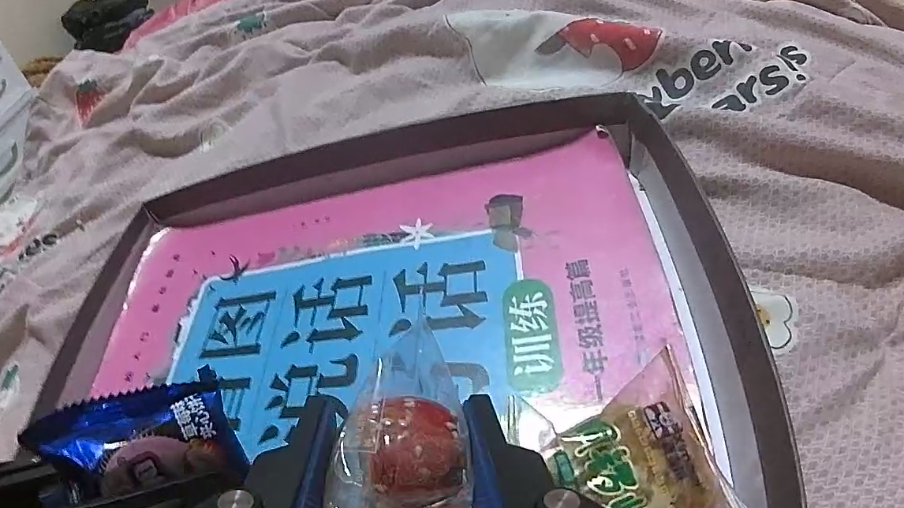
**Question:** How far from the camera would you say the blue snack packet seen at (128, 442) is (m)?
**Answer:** Roughly 0.113 metres.

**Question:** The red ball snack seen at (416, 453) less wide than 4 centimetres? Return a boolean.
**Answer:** True

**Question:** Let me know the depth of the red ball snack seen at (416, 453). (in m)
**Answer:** Roughly 0.103 metres.

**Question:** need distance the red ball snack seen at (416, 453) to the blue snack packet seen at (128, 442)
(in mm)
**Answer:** Roughly 79 millimetres.

